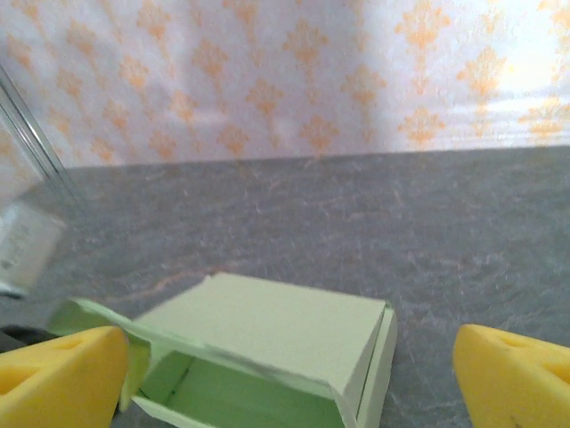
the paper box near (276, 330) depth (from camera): 8.2 inches
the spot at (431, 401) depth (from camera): 8.5 inches
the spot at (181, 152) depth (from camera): 24.1 inches
